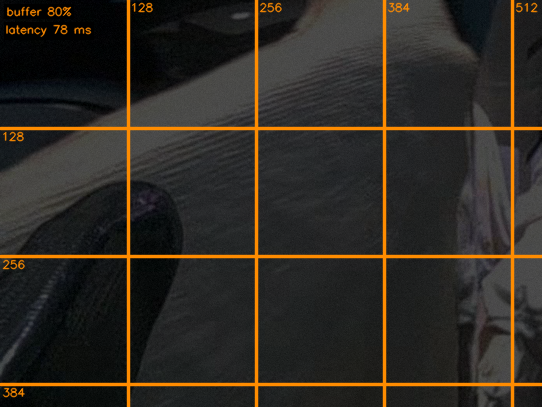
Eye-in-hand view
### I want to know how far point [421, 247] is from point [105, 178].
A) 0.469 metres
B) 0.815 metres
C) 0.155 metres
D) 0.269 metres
C

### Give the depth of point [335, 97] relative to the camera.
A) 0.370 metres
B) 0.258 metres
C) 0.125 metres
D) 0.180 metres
D

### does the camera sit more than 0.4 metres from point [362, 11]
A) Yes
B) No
B

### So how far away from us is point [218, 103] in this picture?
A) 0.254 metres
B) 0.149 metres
B

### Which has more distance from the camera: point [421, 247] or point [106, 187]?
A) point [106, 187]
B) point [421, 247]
B

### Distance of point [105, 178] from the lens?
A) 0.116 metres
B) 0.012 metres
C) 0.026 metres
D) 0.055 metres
A

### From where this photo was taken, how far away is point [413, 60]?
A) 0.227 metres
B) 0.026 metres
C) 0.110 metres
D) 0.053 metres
A

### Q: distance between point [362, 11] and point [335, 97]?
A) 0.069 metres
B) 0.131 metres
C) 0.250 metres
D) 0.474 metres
A

